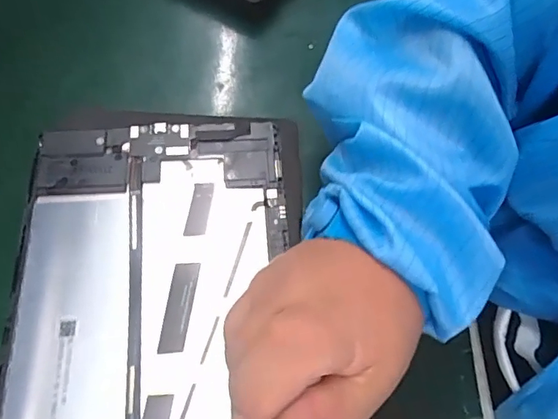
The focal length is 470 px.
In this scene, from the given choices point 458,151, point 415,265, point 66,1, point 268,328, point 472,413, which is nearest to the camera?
point 268,328

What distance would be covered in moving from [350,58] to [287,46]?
13.8 centimetres

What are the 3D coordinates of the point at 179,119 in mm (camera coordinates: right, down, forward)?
(-63, -58, 297)

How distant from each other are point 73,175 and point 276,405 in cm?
18.9

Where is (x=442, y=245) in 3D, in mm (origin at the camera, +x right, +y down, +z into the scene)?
(73, 15, 218)

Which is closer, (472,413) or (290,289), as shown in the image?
(290,289)

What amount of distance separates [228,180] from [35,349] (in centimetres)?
13.4

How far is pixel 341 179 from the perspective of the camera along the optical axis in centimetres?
23.0

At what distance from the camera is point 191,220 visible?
0.921 ft

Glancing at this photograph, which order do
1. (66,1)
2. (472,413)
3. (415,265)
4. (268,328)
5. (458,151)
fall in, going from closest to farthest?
(268,328) < (415,265) < (458,151) < (472,413) < (66,1)

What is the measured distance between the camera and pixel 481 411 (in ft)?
0.911

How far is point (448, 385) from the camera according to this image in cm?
28.6

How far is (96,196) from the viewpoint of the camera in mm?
279

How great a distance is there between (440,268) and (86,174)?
20.3cm

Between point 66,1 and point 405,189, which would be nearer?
point 405,189

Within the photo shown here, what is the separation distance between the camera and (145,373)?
25.0cm

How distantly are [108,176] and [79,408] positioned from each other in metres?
0.122

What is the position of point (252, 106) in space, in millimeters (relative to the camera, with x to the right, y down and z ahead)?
(-20, -76, 340)

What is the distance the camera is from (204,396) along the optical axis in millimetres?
248

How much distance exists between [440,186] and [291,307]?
0.085 metres

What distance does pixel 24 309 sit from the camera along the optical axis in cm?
25.7

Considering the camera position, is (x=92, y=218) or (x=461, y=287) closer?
(x=461, y=287)

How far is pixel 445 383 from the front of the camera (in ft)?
0.940
